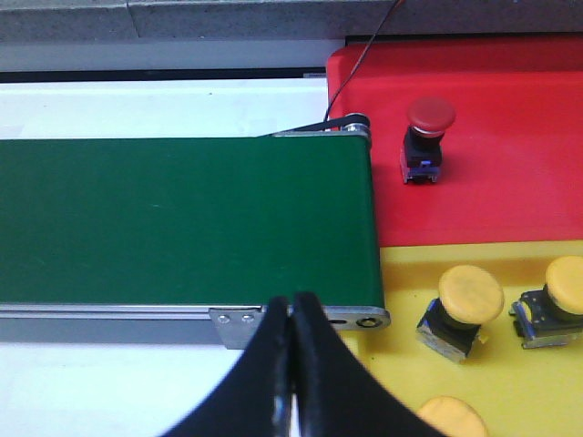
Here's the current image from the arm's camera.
The yellow button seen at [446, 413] won't move. To reach it, does the red tray seen at [508, 186] go up or down in the image?
down
Which lateral direction should the yellow button be displaced in so that it is horizontally centred in the frame, the camera remaining stationary?
left
On screen, must the yellow cap seen at [470, 293] move down or up to reach the red tray seen at [508, 186]?
up
left or right: which way should the yellow tray seen at [525, 391] move to be centred horizontally in the shot?
left
